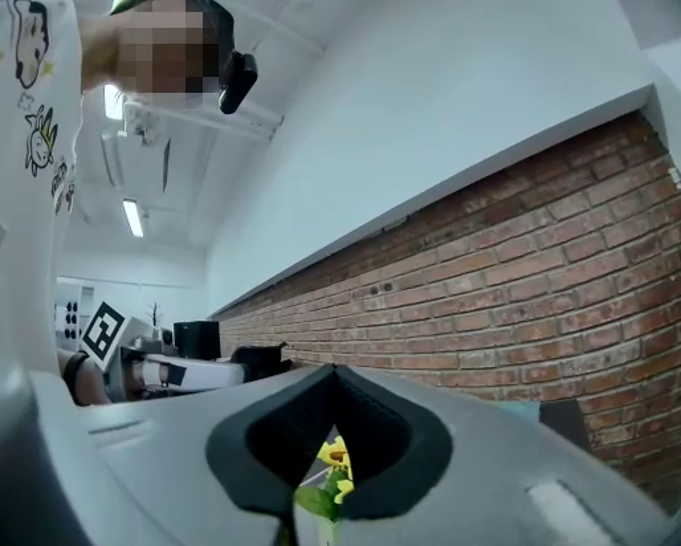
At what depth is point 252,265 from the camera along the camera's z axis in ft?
5.050

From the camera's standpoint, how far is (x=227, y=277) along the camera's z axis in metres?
2.183

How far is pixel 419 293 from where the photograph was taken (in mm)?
678

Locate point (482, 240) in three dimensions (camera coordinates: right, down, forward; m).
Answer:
(0.429, -0.096, 0.530)

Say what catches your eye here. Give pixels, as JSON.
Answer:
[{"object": "flower", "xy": [330, 459]}]

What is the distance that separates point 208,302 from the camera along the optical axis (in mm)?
3176

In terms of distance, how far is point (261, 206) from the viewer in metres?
1.497

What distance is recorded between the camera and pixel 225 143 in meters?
1.828

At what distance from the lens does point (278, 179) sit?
130.7 centimetres

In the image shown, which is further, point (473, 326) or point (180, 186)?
point (180, 186)

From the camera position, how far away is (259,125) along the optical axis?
1.428 meters

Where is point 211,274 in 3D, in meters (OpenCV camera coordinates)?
(-2.236, 0.040, 3.114)

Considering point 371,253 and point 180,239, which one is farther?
point 180,239

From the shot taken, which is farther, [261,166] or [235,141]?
[235,141]

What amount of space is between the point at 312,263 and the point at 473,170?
823 mm

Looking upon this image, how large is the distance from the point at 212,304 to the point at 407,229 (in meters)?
3.209

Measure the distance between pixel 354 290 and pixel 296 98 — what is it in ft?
5.239

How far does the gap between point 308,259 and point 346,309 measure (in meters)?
0.316
